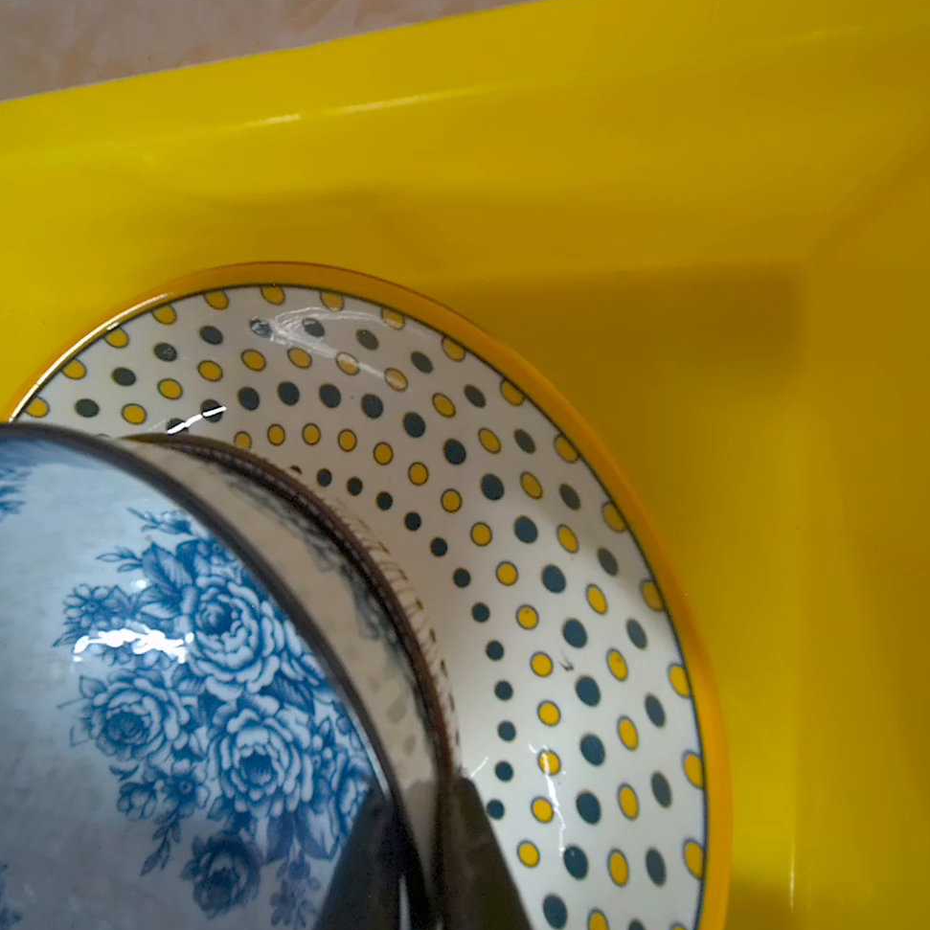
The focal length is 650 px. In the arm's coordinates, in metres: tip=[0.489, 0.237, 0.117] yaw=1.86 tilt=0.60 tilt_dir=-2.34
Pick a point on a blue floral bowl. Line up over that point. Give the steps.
Blue floral bowl: pixel (133, 693)
Where the gripper would land: (495, 681)
Error right in the picture ≈ -0.073 m
Error up in the picture ≈ 0.002 m
Picture right, in the arm's axes = (cos(yaw), sin(yaw)) = (cos(1.86), sin(1.86)) = (-0.285, 0.958)
Picture up, in the arm's axes = (-sin(yaw), cos(yaw)) = (-0.958, -0.285)
Move = error right × picture right + error up × picture up = -0.073 × (-0.285, 0.958) + 0.002 × (-0.958, -0.285) = (0.019, -0.071) m
New position = tip + move = (0.489, 0.237) + (0.019, -0.071) = (0.508, 0.166) m
Length of the move = √(0.019² + (-0.071)²) = 0.073 m
Lined up before moving (within 0.02 m)? 0.073 ≥ 0.02, so no
